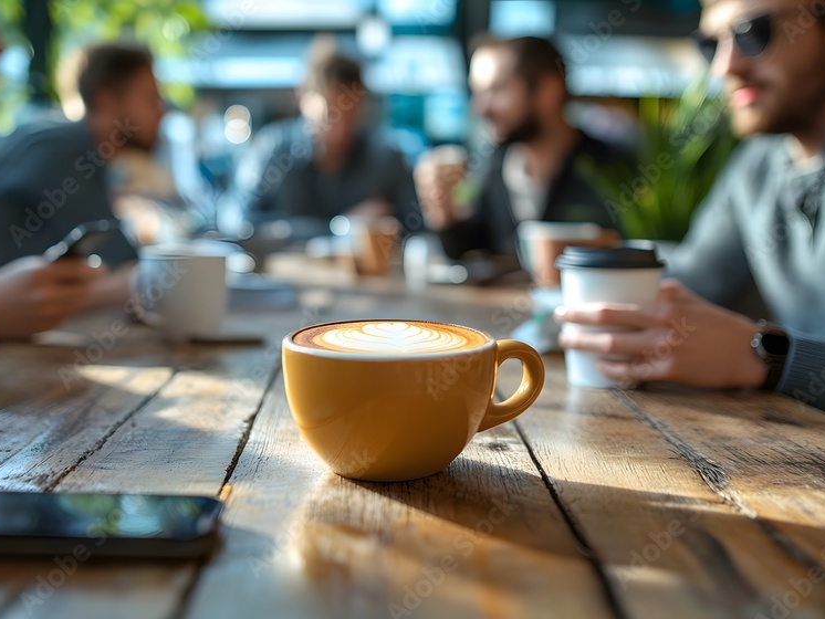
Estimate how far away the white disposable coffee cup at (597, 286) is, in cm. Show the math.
Endpoints: (609, 246), (609, 387)
True size ≈ 17.4 cm
Size in the image = 387 - 246 = 141 px
Focal length ≈ 800 px
Distance = focal length * true size / size in the image = 800 * 17.4 / 141 = 98.7 cm
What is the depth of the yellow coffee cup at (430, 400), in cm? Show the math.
Endpoints: (283, 383), (544, 383)
True size ≈ 19.5 cm
Size in the image = 544 - 283 = 261 px
Distance = focal length * true size / size in the image = 800 * 19.5 / 261 = 59.8 cm
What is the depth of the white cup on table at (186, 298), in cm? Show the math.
Endpoints: (180, 244), (180, 340)
True size ≈ 15.0 cm
Size in the image = 340 - 244 = 96 px
Distance = focal length * true size / size in the image = 800 * 15.0 / 96 = 125.0 cm
